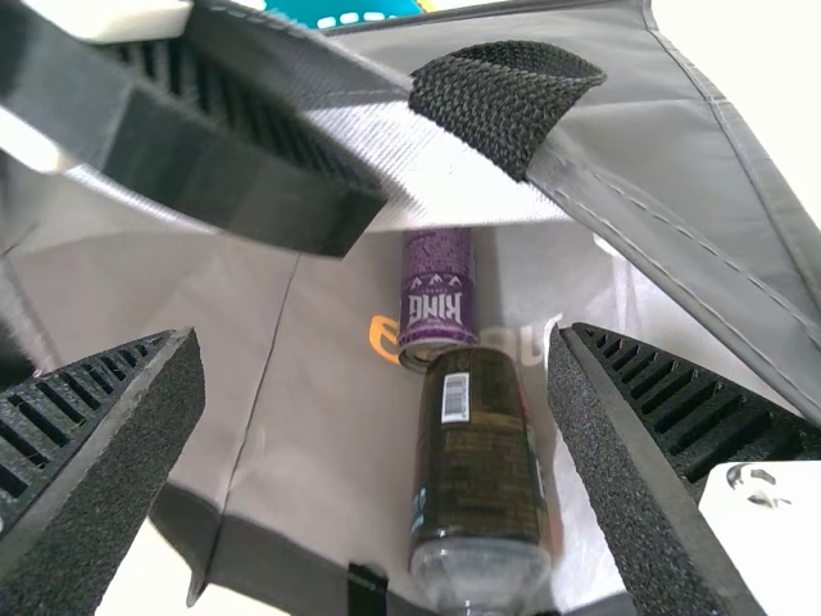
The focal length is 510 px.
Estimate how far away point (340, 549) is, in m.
0.26
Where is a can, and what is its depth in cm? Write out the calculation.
Pixel: (438, 256)
Edge pixels: (401, 301), (473, 298)
Apparent size = sqrt((473 - 401)^2 + (301 - 298)^2) = 72 px
Real size ≈ 5.0 cm
Depth = focal length * real size / apparent size = 510 * 5.0 / 72 = 35.4 cm
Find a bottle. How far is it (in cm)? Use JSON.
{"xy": [480, 558], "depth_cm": 23.7}
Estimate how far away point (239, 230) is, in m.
0.11
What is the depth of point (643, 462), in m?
0.07
